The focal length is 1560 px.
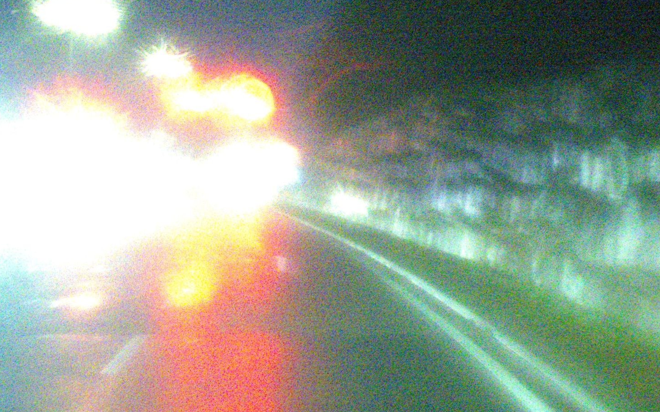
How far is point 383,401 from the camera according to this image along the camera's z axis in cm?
1053

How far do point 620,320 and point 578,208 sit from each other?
3294 millimetres

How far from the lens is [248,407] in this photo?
1015cm

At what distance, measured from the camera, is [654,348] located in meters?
12.2

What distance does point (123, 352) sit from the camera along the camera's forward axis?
42.4 feet

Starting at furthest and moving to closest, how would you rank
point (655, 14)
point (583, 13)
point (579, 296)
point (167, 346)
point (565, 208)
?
point (583, 13) → point (655, 14) → point (565, 208) → point (579, 296) → point (167, 346)

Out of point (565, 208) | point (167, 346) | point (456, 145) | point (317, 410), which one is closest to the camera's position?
point (317, 410)

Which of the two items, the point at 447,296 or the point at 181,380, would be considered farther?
the point at 447,296

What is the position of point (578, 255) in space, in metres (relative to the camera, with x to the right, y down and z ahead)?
(2.70, 0.53, 16.85)

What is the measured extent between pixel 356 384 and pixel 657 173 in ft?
14.4

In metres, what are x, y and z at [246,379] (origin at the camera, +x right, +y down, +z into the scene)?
(-0.61, 1.27, 11.47)

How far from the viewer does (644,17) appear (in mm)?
28264

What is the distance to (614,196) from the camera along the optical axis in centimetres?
1603

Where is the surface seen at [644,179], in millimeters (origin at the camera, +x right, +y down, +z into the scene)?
(2950, -253, 14605)

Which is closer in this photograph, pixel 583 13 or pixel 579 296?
pixel 579 296

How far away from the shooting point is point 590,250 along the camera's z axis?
1690 centimetres

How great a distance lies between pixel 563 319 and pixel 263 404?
207 inches

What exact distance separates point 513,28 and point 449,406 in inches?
1178

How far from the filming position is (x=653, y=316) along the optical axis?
13368 mm

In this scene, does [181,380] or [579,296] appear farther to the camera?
[579,296]

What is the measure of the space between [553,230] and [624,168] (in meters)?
3.89

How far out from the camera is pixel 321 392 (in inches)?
427

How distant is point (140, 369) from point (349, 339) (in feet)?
10.5
